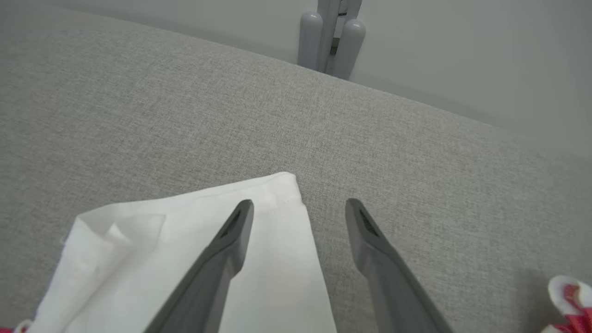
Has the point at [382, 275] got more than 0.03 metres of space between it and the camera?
yep
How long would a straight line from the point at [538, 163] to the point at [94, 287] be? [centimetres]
approximately 28.9 centimetres
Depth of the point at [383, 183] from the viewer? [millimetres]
approximately 144 millimetres
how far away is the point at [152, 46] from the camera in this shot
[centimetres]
approximately 17.8 centimetres
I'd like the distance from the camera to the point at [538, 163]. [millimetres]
approximately 169 millimetres
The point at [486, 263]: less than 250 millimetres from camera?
yep
